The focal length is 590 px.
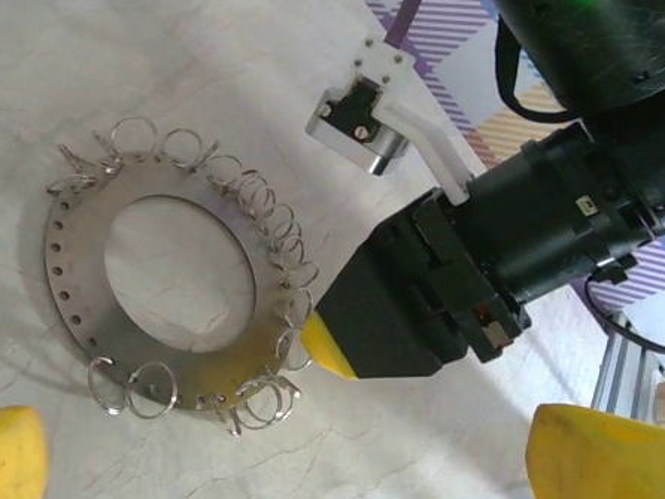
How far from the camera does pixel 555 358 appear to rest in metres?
0.53

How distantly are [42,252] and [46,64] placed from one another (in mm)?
111

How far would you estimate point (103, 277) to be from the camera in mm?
257

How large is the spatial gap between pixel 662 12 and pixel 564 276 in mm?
97

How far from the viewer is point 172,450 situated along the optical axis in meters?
0.24

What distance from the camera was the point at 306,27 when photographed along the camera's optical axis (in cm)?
50.8

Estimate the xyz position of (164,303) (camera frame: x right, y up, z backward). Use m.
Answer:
(-0.080, -0.026, -0.275)

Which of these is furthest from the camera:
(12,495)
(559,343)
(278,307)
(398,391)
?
(559,343)

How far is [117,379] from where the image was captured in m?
0.24

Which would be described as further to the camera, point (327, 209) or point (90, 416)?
point (327, 209)

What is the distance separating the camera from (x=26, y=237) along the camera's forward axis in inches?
9.46

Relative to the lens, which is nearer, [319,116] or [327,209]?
[319,116]

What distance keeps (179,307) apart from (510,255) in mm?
152

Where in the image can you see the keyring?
[73,307]

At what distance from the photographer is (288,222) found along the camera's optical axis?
1.201 feet

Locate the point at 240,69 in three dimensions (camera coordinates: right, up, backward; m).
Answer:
(-0.066, 0.129, -0.409)

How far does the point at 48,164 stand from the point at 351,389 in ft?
0.66

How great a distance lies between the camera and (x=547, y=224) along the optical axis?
221mm
